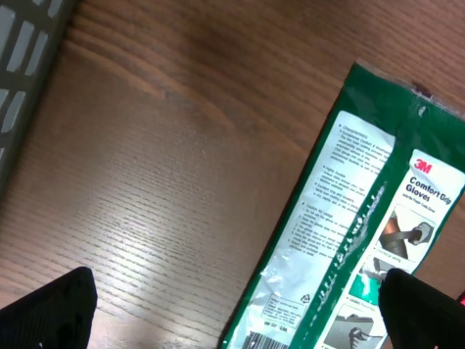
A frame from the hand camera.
- Distance the end effector must still advance to draw even with the teal pack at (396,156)?
(1) 40.1 cm
(2) 16.5 cm
(3) 25.7 cm
- 2
- Do I correct left or right to get aligned with the teal pack?
(1) right
(2) left
- 1
